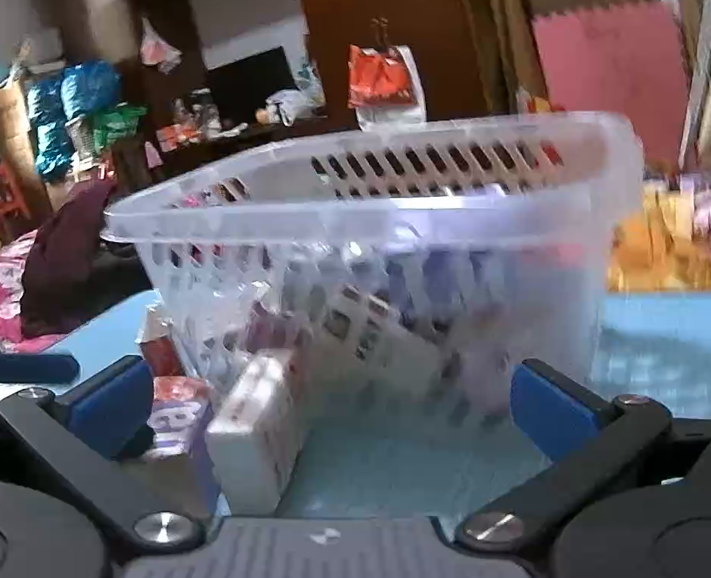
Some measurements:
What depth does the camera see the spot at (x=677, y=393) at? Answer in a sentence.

I'd estimate 257 millimeters.

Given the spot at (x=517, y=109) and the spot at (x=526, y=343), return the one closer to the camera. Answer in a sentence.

The spot at (x=526, y=343) is closer.

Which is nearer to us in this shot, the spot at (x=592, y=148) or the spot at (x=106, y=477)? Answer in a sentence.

Pretty sure it's the spot at (x=106, y=477).

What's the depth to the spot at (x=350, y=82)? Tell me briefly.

2447 millimeters.

